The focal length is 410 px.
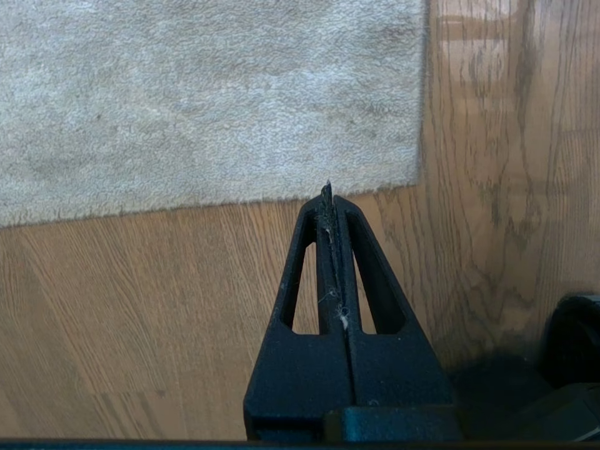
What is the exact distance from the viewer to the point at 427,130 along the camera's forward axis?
439 mm

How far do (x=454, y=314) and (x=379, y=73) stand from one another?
32.1 centimetres

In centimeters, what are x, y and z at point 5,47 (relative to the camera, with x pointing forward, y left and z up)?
(40.4, 29.9, 18.0)

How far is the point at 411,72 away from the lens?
403 mm

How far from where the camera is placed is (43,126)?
17.12 inches

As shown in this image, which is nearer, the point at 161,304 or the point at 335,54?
the point at 335,54

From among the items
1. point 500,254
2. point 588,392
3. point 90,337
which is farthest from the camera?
point 90,337

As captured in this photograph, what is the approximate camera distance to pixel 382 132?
0.421 meters

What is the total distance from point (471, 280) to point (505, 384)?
12.4 cm

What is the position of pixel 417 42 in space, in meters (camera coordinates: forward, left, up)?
(0.394, -0.113, 0.177)

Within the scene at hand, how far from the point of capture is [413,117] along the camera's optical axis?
1.378ft

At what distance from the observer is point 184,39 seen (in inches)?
15.68

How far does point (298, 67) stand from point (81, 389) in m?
0.557

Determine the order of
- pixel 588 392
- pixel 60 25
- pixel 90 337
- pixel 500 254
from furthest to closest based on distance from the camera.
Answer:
pixel 90 337 > pixel 500 254 > pixel 60 25 > pixel 588 392

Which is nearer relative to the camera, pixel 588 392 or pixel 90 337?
pixel 588 392

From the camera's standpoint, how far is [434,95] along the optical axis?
1.394 ft

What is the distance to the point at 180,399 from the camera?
596 mm

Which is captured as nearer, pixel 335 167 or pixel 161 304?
pixel 335 167

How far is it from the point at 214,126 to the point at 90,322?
331 millimetres

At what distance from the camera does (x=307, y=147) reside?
1.400 feet

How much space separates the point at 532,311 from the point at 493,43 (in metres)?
0.337

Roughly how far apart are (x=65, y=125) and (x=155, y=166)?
0.104 meters

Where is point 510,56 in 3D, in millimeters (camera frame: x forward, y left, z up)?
(408, -211, 169)
